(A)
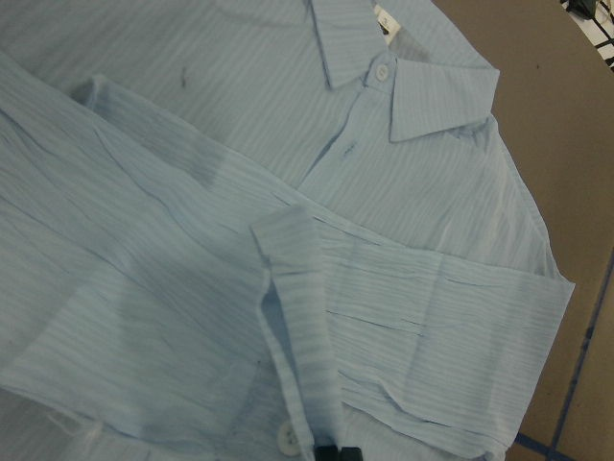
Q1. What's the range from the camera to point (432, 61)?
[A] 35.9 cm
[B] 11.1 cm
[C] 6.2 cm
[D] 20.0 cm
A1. A

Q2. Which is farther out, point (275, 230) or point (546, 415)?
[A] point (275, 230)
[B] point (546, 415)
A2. B

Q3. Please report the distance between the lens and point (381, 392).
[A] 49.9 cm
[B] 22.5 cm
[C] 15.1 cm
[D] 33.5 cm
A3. D

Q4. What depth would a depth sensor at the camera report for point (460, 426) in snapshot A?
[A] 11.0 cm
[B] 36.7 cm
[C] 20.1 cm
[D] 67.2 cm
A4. B

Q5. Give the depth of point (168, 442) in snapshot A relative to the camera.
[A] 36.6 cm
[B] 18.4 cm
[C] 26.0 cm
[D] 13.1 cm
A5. C

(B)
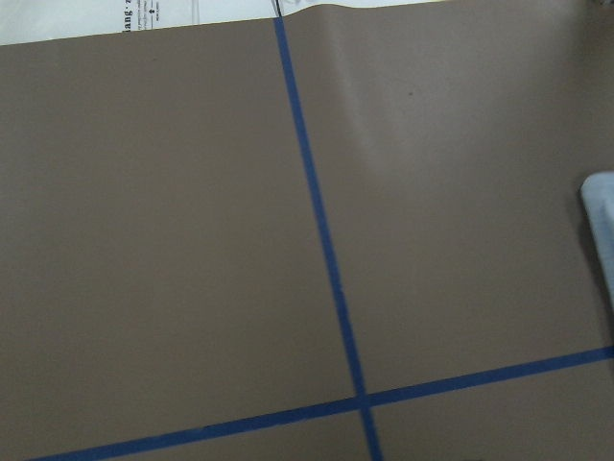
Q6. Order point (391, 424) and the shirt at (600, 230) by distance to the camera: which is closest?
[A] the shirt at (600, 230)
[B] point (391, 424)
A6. B

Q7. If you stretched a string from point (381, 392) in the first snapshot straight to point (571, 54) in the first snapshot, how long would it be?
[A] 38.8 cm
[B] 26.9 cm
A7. A

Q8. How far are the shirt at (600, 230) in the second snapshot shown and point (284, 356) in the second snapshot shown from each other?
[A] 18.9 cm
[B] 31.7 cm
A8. B

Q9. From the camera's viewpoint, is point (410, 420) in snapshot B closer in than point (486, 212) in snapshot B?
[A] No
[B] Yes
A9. B

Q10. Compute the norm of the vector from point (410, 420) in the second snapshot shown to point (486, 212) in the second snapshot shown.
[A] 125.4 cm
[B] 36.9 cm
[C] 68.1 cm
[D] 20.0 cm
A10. D

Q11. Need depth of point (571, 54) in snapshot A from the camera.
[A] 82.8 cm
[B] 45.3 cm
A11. B

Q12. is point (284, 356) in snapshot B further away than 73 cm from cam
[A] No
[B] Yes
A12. A

